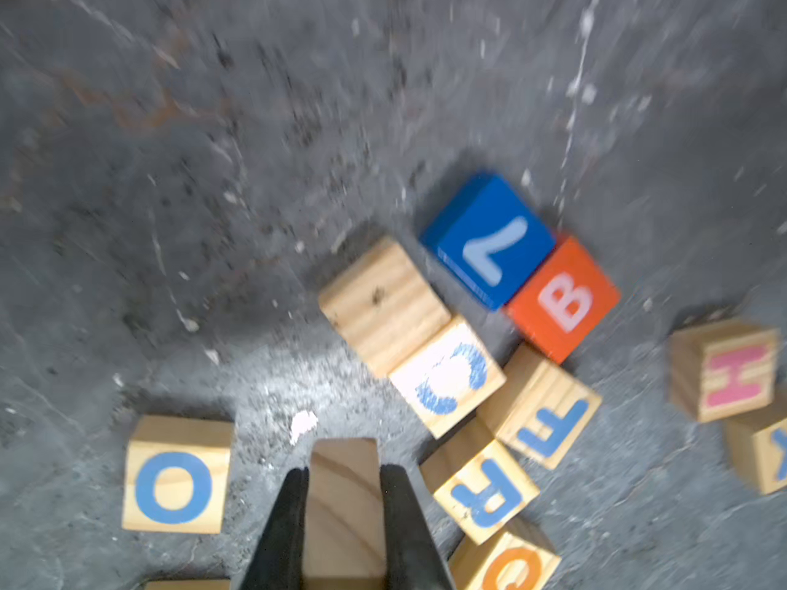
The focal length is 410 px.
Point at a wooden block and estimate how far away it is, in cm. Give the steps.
Position in the image: (177, 450)
Opposite edges: (126, 470), (227, 481)
Size in pixels = √((227 - 126)² + (481 - 470)²) = 102 px
True size ≈ 3.0 cm
Distance = focal length · true size / size in pixels = 410 · 3.0 / 102 = 12.1 cm
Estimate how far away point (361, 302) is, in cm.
12.4
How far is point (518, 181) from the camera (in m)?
0.138
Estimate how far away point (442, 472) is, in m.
0.145
